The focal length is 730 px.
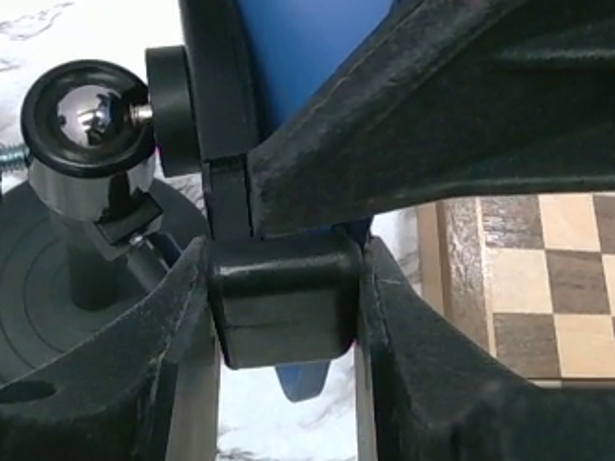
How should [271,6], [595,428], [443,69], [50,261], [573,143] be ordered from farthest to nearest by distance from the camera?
[50,261]
[271,6]
[573,143]
[443,69]
[595,428]

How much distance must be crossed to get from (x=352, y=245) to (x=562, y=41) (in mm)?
51

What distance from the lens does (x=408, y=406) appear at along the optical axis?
68 mm

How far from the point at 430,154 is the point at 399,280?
2.7cm

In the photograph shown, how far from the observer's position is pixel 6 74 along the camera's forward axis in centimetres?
32.3

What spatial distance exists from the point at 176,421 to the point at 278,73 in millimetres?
70

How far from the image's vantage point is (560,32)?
3.44 inches

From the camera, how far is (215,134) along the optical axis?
0.134 metres

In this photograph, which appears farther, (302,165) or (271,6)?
(271,6)

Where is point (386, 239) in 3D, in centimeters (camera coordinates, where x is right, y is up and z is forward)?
(3.8, -0.4, 34.7)

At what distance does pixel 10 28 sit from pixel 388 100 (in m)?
0.295

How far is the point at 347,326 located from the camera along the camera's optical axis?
12.9 cm

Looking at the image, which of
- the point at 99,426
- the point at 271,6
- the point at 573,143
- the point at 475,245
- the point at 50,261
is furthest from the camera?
the point at 475,245

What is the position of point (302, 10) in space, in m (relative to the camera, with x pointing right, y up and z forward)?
(-0.001, 0.035, 0.114)

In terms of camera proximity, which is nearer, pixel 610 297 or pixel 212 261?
pixel 212 261

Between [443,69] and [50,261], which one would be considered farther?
[50,261]

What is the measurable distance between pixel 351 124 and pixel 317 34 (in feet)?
0.096

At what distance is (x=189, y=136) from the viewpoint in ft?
0.492

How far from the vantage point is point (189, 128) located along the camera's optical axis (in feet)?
0.489

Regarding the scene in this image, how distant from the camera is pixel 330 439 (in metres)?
0.317

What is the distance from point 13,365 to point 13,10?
0.164 m

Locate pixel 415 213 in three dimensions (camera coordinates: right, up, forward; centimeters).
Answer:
(5.3, 0.9, 35.4)

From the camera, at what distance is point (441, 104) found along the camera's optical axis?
89 millimetres
